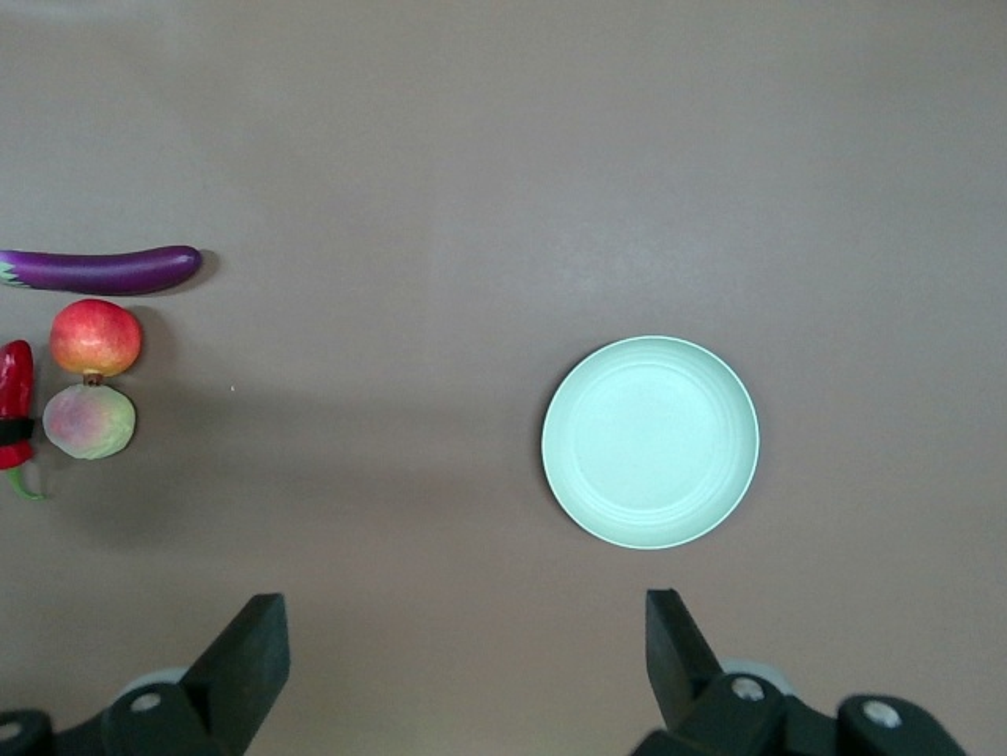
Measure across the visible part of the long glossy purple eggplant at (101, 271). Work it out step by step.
Actual size: about 4.0 cm
Edge pixels: (101, 256), (102, 295)
Apparent size = sqrt((102 - 101)^2 + (295 - 256)^2) = 39 px
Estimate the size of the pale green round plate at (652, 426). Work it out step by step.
Actual size: about 22.5 cm
Edge pixels: (542, 442), (757, 442)
Apparent size = 757 - 542 = 215 px
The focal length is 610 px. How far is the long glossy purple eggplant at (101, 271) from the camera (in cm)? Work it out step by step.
Distance = focal length * actual size / apparent size = 610 * 4.0 / 39 = 62.6 cm
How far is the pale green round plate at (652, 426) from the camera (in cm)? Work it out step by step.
Distance = focal length * actual size / apparent size = 610 * 22.5 / 215 = 63.8 cm
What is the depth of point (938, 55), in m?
0.61
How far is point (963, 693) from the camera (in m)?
0.67
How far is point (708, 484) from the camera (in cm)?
64.3
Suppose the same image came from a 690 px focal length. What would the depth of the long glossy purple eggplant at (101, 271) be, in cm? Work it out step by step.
Distance = focal length * actual size / apparent size = 690 * 4.0 / 39 = 70.8 cm
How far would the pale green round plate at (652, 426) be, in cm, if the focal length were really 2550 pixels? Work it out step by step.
Distance = focal length * actual size / apparent size = 2550 * 22.5 / 215 = 266.9 cm
